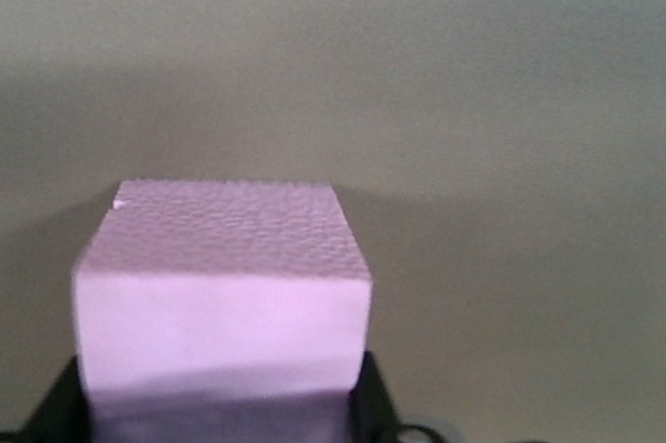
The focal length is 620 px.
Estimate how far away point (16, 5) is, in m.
0.15
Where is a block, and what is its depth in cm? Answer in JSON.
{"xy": [223, 291], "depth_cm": 11.8}
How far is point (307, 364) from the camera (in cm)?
12.5
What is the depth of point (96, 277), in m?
0.12
